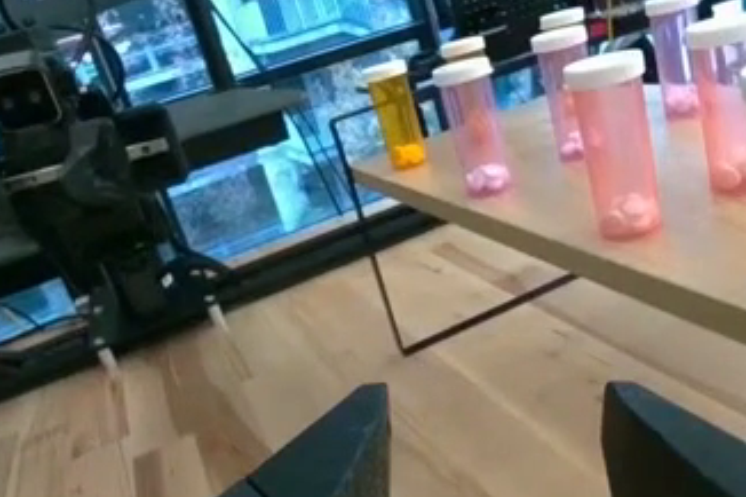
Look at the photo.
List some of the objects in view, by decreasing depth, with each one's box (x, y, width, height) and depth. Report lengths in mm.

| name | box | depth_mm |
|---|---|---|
| yellow pill bottle | [362, 60, 66, 109] | 429 |
| pink pill bottle | [531, 25, 57, 138] | 350 |
| pink pill bottle | [432, 57, 81, 140] | 333 |
| pink pill bottle | [565, 50, 96, 190] | 242 |

